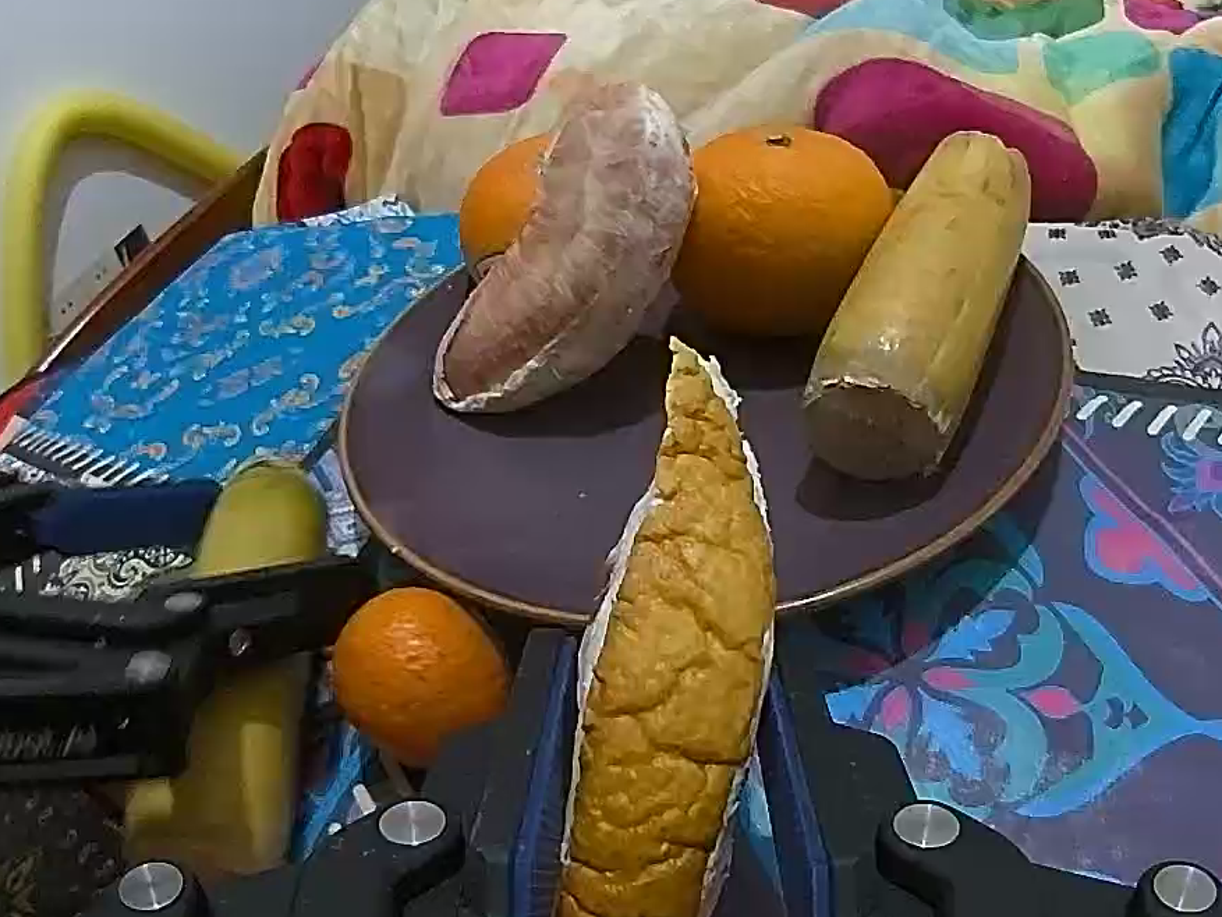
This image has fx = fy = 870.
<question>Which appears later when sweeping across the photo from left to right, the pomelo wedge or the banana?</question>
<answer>the banana</answer>
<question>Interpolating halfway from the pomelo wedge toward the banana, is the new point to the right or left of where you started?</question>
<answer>right</answer>
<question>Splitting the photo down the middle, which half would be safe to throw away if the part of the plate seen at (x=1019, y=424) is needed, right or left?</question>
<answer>left</answer>
